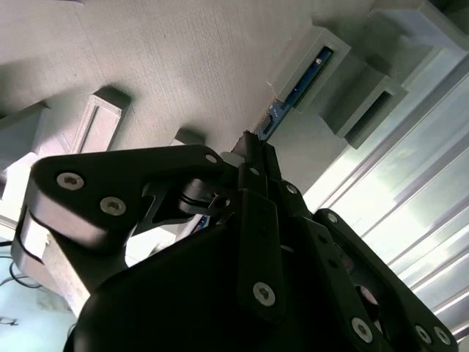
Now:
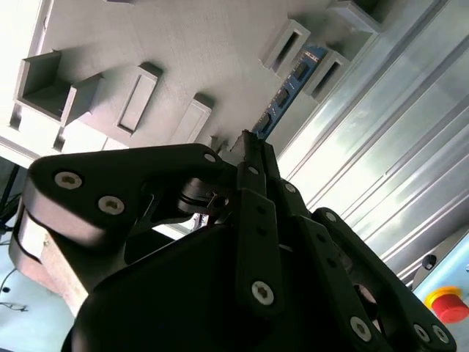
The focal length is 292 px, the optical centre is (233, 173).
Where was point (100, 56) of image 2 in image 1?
[40, 78]
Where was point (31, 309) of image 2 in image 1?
[21, 323]
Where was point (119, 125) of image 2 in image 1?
hidden
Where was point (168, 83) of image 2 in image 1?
[140, 114]
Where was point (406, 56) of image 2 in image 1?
out of view
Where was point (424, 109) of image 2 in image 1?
out of view
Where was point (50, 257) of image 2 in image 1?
on the gripper
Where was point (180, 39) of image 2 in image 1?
[154, 55]
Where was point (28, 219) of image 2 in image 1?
on the gripper
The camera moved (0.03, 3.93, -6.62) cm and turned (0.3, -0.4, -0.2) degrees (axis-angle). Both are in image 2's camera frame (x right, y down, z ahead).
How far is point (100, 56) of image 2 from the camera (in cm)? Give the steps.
Match in image 1: (40, 78)
Lens distortion: small
Corrected for the turn = (40, 78) rotated by (-0.3, 0.4, 0.2) degrees = (44, 79)
Disparity in x = 44 − 100 = -56 px
Pixels from centre = 44 − 233 = -189 px
Depth = (focal length × move right − pixels from centre × move ahead) ÷ disparity = (292 × 0.03 − (-189) × (-6.62)) ÷ (-56) = (8.76 − 1251.18) ÷ (-56) = -1242.42 ÷ (-56) = 22.2 cm
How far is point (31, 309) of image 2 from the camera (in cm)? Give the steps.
Match in image 1: (21, 323)
Lens distortion: small
Corrected for the turn = (21, 323) rotated by (-0.3, 0.4, 0.2) degrees = (23, 323)
Disparity in y = 323 − 309 = 14 px
Pixels from centre = 323 − 173 = 150 px
Depth = (focal length × move down − pixels from centre × move ahead) ÷ disparity = (292 × 3.93 − 150 × (-6.62)) ÷ 14 = (1147.56 − (-993)) ÷ 14 = 2140.56 ÷ 14 = 152.9 cm
